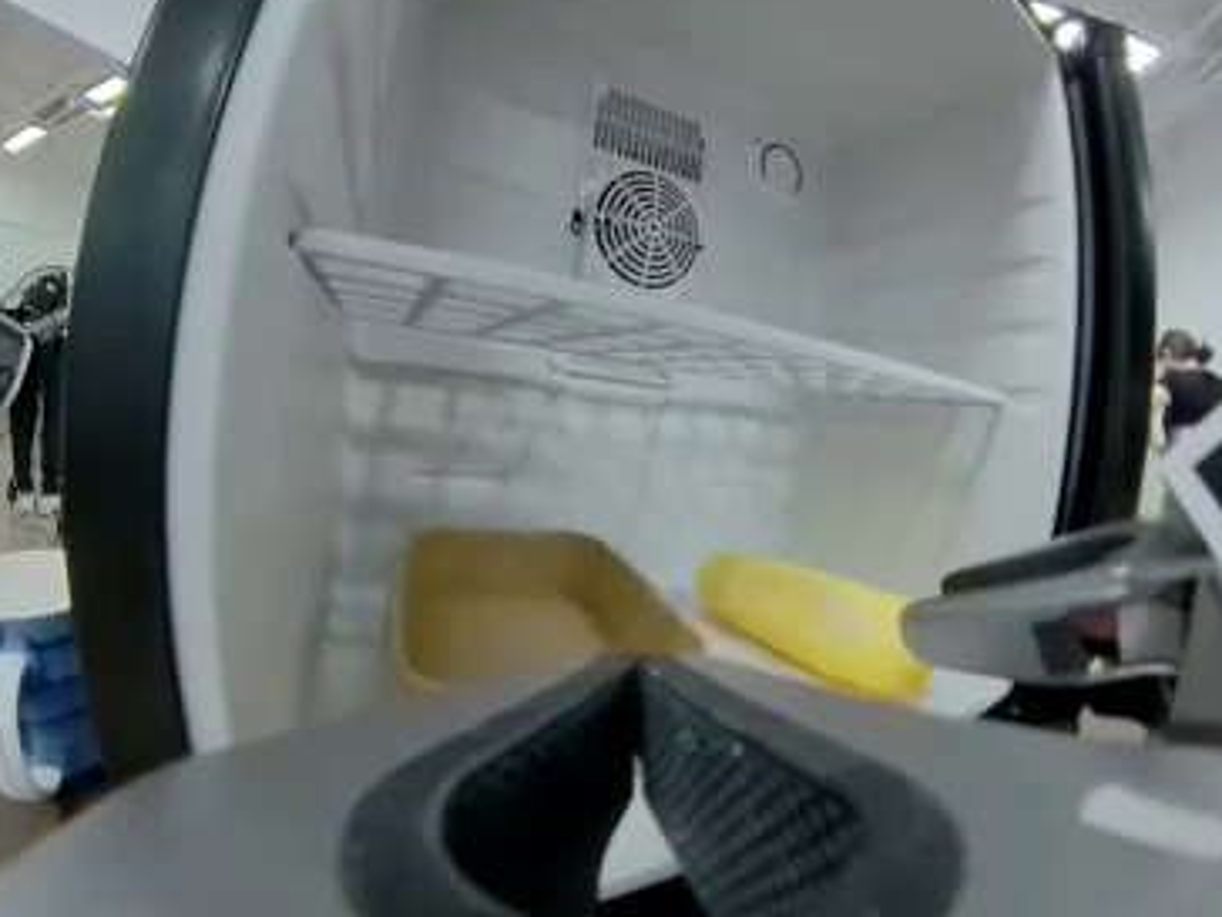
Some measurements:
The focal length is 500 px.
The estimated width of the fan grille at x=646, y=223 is 8.2cm.
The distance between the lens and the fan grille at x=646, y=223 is 33.7cm.
